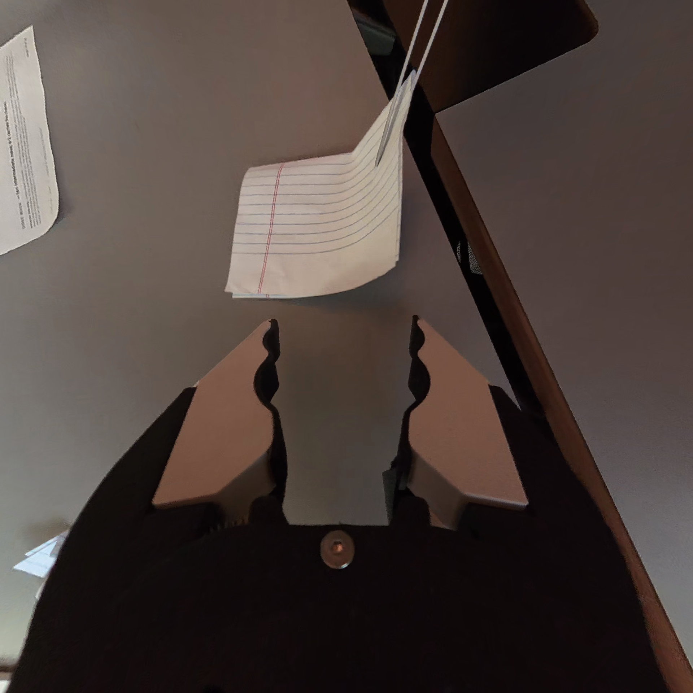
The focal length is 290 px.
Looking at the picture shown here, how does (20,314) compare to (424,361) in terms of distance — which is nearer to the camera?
(424,361)

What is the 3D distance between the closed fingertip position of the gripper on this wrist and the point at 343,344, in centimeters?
2.2

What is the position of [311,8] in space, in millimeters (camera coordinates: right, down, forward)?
(-25, -239, 206)

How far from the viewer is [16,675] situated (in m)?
0.041

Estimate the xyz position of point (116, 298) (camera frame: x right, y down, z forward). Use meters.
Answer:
(-0.165, -0.034, 0.209)

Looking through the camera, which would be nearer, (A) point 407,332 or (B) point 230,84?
(A) point 407,332

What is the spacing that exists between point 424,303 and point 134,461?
14.3 cm

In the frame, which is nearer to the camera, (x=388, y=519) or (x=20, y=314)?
(x=388, y=519)

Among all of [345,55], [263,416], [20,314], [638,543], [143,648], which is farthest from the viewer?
[20,314]

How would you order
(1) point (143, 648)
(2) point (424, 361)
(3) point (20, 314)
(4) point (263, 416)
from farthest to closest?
1. (3) point (20, 314)
2. (2) point (424, 361)
3. (4) point (263, 416)
4. (1) point (143, 648)

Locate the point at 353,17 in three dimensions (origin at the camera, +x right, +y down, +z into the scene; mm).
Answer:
(5, -222, 197)

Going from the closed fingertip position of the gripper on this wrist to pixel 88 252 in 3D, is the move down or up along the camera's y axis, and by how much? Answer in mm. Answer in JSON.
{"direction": "up", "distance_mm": 57}

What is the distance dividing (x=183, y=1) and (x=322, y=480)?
0.377m

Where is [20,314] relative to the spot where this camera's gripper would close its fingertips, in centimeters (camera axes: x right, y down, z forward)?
(-25.4, -1.1, 7.4)

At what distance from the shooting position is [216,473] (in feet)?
0.219

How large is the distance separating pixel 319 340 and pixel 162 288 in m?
0.121

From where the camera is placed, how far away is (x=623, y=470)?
13.3cm

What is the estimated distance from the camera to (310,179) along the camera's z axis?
0.188 metres

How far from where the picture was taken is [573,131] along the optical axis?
157 mm

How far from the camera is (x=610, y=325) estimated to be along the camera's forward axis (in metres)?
0.142

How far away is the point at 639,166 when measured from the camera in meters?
0.148

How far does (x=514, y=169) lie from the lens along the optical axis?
0.162m

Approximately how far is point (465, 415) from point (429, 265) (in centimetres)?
10.8

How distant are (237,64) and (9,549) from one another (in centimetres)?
37.8

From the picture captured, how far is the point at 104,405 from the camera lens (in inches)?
7.85

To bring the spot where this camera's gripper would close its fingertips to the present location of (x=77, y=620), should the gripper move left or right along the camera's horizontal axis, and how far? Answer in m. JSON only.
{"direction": "left", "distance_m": 0.042}

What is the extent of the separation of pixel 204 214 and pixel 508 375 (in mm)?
218
